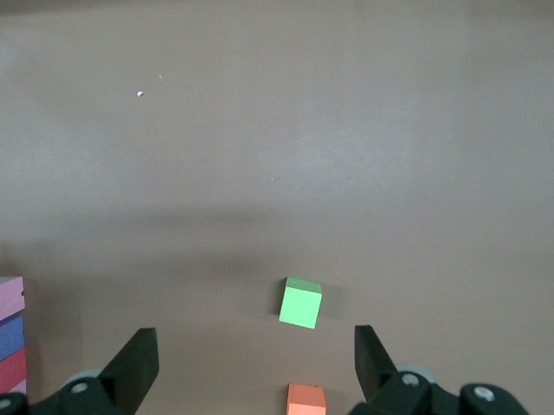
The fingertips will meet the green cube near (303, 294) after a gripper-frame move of 5.4 cm to the right, 12.3 cm down and 36.8 cm forward.
